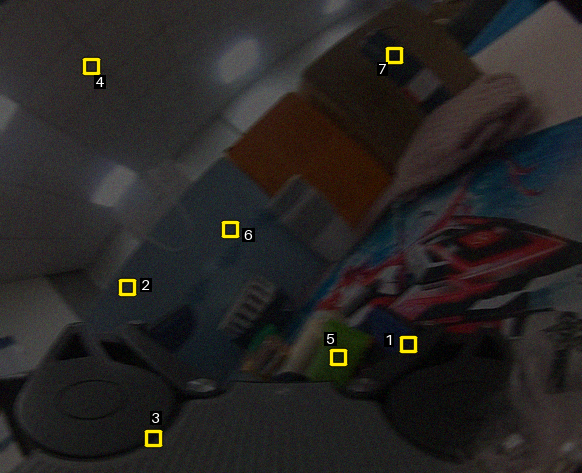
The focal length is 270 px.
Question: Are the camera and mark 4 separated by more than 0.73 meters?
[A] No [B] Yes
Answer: B

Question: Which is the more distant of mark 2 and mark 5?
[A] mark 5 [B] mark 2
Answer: B

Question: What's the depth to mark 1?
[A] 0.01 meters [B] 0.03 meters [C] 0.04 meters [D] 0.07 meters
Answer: D

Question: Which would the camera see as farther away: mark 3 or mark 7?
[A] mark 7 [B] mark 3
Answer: A

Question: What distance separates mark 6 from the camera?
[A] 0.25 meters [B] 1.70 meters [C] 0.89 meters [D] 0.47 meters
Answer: D

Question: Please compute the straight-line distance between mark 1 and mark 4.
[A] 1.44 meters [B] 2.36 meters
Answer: B

